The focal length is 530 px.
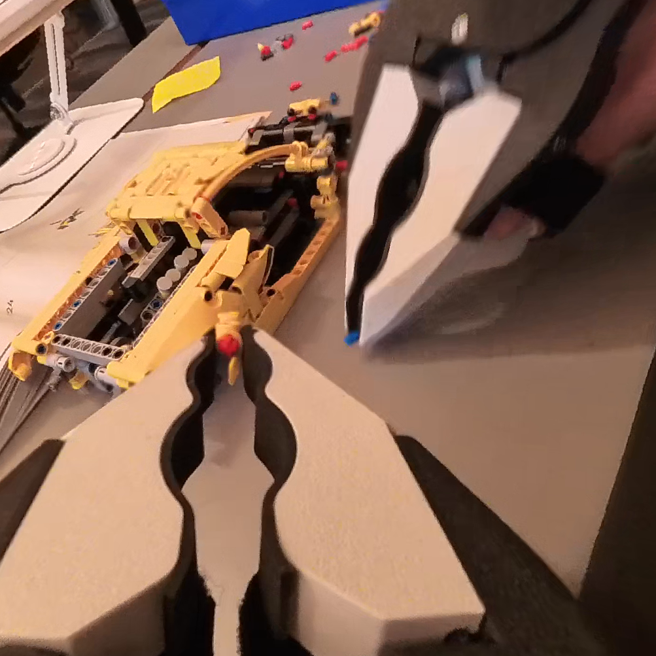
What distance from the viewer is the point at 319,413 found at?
0.101 meters

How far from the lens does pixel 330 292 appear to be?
0.282 meters

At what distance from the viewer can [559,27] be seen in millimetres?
166

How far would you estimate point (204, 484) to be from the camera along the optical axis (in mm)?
216

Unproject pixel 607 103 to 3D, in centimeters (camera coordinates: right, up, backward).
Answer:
(8.2, 6.7, -19.0)

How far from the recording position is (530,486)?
186mm

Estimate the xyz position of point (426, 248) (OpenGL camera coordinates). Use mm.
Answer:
(31, 26, -199)

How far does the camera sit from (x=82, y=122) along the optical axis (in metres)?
0.604

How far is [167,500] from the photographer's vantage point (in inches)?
2.99

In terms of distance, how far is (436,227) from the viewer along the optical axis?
0.197 m

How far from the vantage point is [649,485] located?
6.41 inches

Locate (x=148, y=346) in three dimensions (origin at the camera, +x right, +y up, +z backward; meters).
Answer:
(-0.079, -0.009, -0.216)
